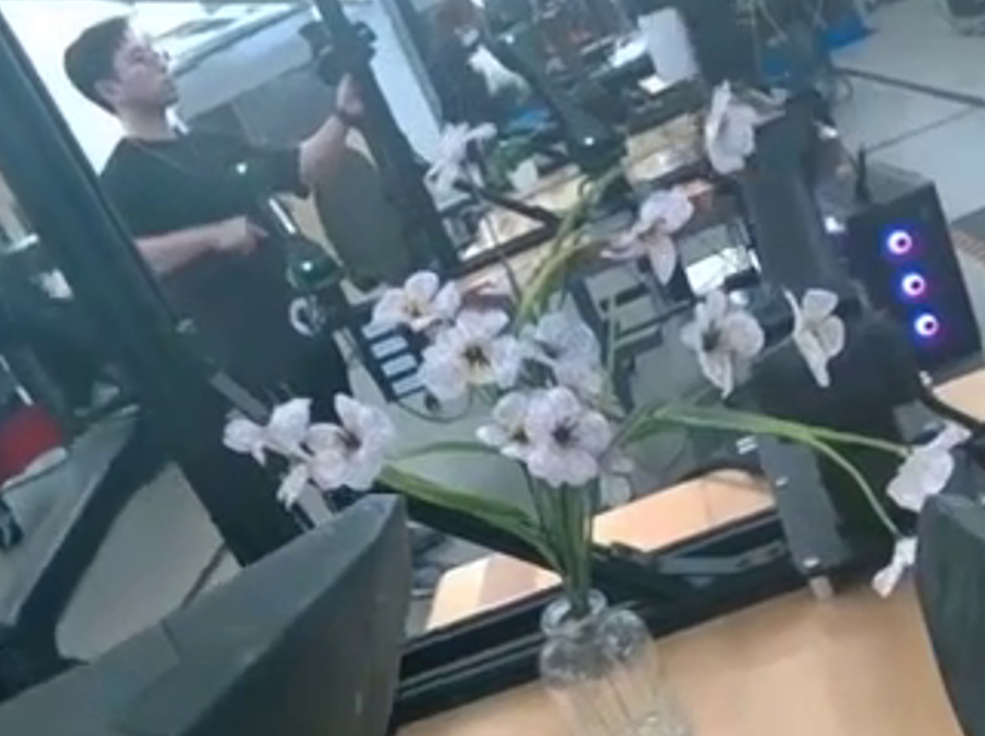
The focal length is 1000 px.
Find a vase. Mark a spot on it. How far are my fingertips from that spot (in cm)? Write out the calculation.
Where the fingertips would meet: at (684, 546), depth ~ 10.9 cm
Vase: at (606, 685), depth ~ 51.9 cm
Ahead = object depth - fingertip depth = 51.9 - 10.9 = 41.0 cm
Right of the fingertips ~ -0.1 cm
Down from the fingertips ~ 14.3 cm
Straight-line distance = sqrt(ahead**2 + right**2 + down**2) = sqrt(41.0**2 + (-0.1)**2 + 14.3**2) = 43.4 cm
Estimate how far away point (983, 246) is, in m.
3.230
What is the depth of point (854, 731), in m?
0.491
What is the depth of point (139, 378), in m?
0.569
